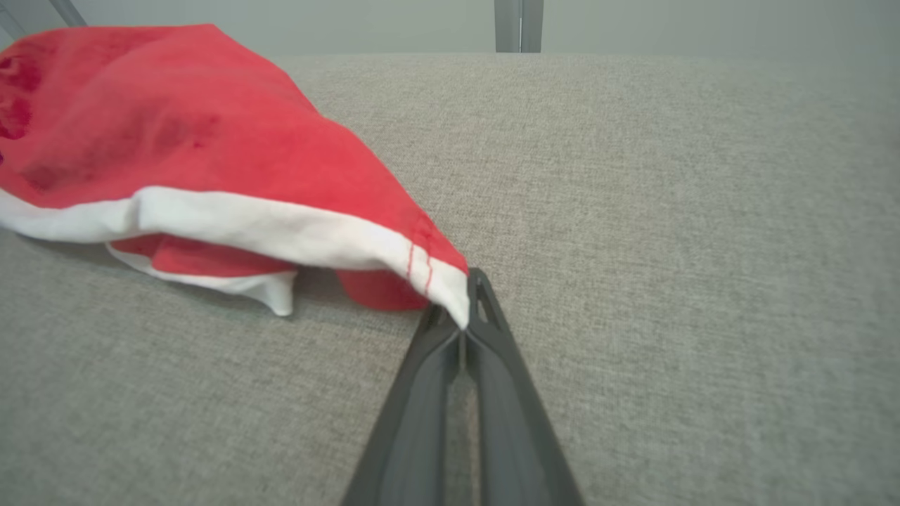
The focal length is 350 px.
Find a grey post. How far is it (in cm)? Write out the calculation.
Position in the image: (517, 24)
Endpoints: (495, 26), (541, 26)
Size in the image = 541 - 495 = 46 px
Physical size ≈ 6.6 cm
Distance from the camera = focal length · physical size / size in the image = 350 · 6.6 / 46 = 50.2 cm
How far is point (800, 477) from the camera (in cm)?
7.0
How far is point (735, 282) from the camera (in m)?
0.099
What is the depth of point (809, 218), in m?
0.110
